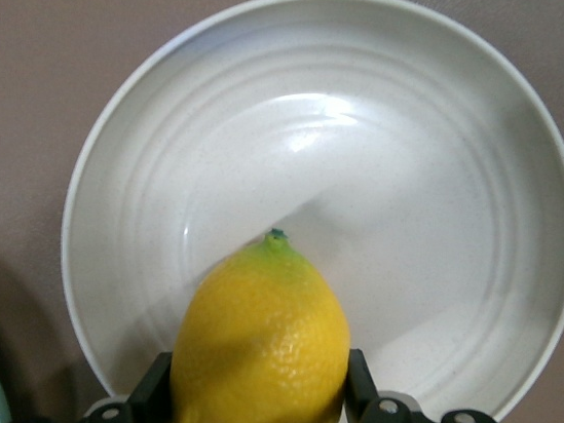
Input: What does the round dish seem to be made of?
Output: It seems to be made of glazed ceramic.
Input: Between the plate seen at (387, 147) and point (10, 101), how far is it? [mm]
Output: 153 mm
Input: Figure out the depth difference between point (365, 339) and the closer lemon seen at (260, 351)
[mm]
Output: 51 mm
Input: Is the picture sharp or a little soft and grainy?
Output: A little soft and grainy
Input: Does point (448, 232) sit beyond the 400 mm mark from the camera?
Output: no
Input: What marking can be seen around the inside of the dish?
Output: There are faint concentric rings around the inside.
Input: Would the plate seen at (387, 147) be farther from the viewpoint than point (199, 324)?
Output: yes
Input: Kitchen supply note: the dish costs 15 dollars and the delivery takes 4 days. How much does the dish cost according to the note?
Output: 15 dollars
